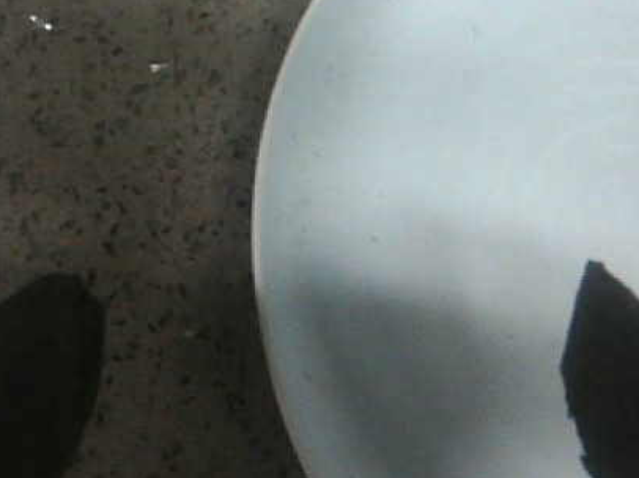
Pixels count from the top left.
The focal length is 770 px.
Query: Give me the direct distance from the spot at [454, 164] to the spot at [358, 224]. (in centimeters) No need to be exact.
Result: Somewhere around 3 cm.
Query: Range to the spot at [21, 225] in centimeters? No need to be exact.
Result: Approximately 15 cm.
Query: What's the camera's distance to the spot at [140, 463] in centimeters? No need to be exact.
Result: Its depth is about 15 cm.
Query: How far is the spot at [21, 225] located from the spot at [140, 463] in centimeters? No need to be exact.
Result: Roughly 5 cm in a straight line.
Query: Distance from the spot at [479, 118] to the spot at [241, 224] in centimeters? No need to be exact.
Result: The distance is about 6 cm.
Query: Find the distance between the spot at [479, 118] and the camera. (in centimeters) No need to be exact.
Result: Estimated at 18 cm.
